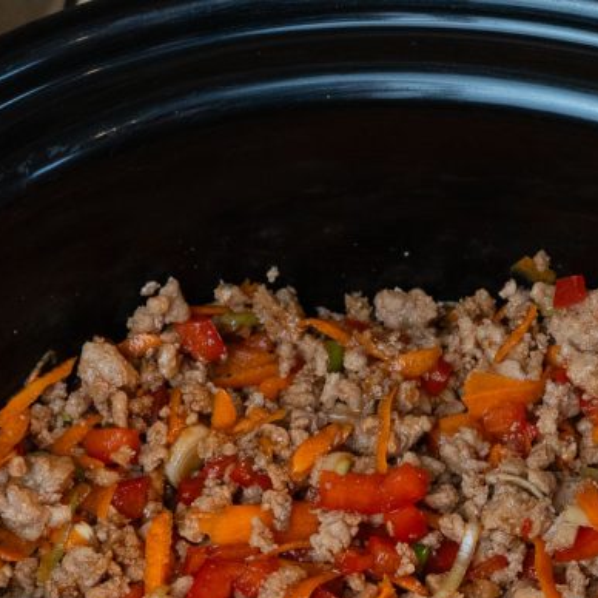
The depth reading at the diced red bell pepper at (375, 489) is 48cm.
